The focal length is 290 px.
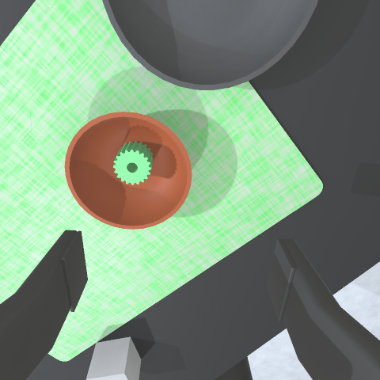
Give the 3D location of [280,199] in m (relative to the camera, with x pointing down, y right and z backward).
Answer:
(0.008, 0.071, -0.229)

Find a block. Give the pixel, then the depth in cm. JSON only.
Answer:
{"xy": [115, 361], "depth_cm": 27.3}

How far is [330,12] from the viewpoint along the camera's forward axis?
0.18 metres

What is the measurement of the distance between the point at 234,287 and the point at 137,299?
91 mm

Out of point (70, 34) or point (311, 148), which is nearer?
point (70, 34)

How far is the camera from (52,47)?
175 millimetres

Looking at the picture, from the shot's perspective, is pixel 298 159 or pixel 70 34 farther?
pixel 298 159

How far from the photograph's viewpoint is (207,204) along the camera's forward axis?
0.23 meters

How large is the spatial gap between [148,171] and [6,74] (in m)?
0.11

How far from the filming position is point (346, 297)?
4.575ft

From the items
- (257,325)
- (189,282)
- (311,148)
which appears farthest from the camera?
(257,325)

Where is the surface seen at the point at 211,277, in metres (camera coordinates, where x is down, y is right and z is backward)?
(0.080, 0.020, -0.263)

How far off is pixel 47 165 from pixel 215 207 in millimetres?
131

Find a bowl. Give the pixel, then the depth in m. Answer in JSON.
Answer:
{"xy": [116, 195], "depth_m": 0.214}

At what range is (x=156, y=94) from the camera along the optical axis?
7.51 inches

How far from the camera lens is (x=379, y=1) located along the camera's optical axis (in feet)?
0.58

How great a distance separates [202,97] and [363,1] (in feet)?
0.35

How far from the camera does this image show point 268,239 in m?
0.25

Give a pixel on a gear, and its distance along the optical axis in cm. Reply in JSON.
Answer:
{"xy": [136, 156], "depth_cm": 18.4}

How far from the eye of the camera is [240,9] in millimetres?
169
